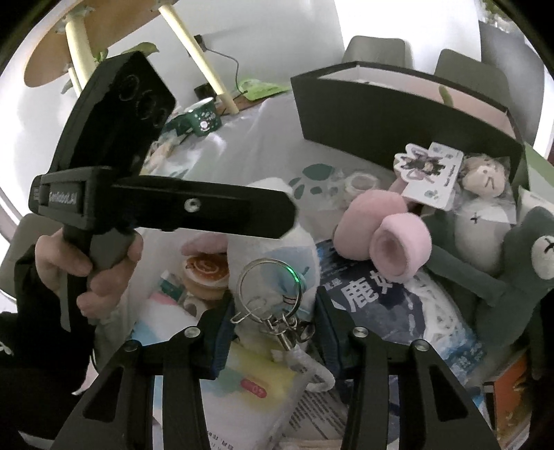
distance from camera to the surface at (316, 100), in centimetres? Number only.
25.5
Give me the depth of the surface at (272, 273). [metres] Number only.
0.100
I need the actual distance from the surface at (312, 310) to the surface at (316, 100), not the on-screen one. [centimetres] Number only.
27.7
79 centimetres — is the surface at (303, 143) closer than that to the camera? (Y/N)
Y
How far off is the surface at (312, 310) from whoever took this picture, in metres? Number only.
0.106
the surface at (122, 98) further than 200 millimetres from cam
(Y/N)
N
